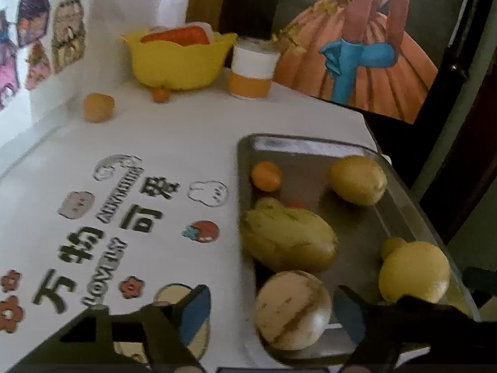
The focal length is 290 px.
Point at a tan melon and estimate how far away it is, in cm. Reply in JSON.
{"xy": [292, 309], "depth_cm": 15.5}
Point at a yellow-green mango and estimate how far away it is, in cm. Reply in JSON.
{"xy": [288, 240], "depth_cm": 18.9}
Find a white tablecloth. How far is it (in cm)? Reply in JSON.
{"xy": [176, 134], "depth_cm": 34.5}
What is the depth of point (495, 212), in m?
0.630
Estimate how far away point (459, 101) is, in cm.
84.3
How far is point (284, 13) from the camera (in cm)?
65.5
